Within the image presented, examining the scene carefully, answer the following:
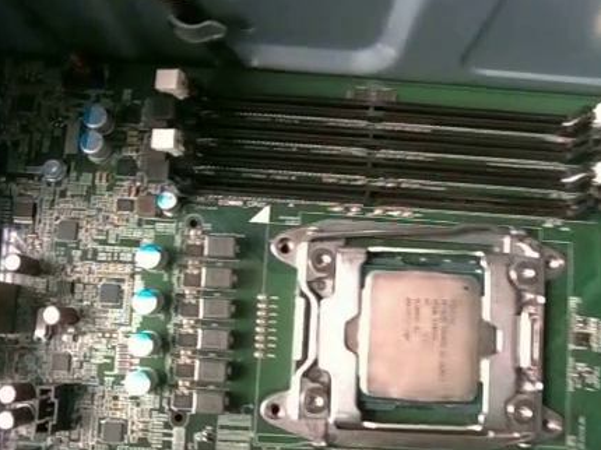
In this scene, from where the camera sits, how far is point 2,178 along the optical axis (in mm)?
193

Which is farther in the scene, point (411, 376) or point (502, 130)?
point (502, 130)

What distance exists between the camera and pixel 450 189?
19.5cm

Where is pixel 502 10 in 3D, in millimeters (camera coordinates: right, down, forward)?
(57, -61, 160)

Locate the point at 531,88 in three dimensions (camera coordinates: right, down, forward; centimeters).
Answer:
(8.4, -4.9, 20.3)

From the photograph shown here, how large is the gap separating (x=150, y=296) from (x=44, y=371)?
45mm

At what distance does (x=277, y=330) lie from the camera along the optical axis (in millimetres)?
186

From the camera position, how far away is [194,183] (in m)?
0.190

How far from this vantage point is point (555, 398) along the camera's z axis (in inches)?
7.26

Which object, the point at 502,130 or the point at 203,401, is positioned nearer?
the point at 203,401

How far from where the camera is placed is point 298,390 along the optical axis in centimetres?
17.8

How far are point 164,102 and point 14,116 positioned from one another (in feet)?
0.193

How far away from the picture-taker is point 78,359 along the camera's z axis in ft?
0.602

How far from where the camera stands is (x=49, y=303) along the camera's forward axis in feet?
0.611

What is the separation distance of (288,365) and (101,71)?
4.83 inches

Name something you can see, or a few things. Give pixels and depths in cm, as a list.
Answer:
- cpu cover (510, 336): 18.1 cm

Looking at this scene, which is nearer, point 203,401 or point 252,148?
point 203,401

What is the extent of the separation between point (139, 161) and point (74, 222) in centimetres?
3.1
